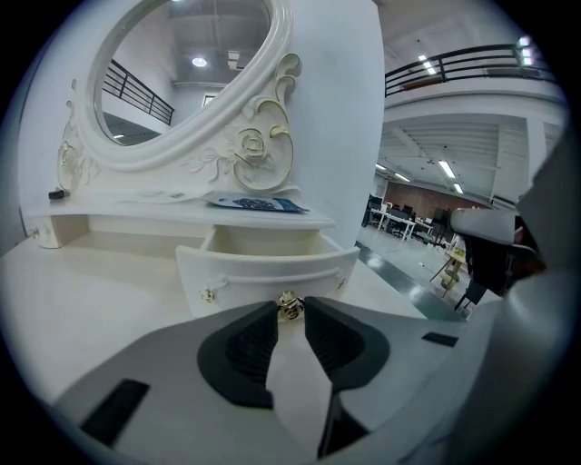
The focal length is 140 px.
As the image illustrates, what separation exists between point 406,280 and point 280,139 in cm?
281.2

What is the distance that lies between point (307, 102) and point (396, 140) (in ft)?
12.382

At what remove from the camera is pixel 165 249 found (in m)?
0.198

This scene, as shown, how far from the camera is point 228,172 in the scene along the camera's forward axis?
23.0 cm

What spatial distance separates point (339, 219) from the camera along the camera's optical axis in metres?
0.417

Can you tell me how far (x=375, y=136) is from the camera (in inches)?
13.80

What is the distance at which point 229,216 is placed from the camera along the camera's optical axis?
139 millimetres

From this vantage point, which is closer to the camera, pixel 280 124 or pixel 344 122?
pixel 280 124

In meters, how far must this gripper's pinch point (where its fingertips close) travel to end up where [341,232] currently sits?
0.370

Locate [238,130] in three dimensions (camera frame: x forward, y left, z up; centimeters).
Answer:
(20.5, 9.2, 17.7)

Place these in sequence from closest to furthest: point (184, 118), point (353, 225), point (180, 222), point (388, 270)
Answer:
point (180, 222) < point (184, 118) < point (353, 225) < point (388, 270)

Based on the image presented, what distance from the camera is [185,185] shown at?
0.695ft

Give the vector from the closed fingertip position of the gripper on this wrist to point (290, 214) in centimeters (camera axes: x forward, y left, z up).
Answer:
(7.0, 0.8, 7.2)

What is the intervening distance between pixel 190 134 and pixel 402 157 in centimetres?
481.1

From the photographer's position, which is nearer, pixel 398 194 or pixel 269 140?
pixel 269 140

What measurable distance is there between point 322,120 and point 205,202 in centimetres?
33.3

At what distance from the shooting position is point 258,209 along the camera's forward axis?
0.175 meters

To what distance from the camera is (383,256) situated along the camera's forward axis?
265.0cm

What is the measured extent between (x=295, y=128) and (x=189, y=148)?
0.230 meters

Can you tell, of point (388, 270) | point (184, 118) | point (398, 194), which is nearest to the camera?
point (184, 118)

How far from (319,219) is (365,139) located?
36.1 centimetres

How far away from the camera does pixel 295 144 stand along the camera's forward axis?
29.2cm

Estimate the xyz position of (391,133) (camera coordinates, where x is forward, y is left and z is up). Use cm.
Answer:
(224.7, -226.2, 211.9)

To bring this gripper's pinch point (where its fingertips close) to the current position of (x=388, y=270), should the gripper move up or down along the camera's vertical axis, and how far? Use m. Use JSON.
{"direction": "down", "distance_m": 0.698}

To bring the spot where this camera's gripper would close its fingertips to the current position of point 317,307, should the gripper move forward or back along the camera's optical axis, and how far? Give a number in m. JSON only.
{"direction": "back", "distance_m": 0.026}

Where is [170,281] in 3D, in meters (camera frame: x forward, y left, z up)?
(0.153, 0.173, -0.075)
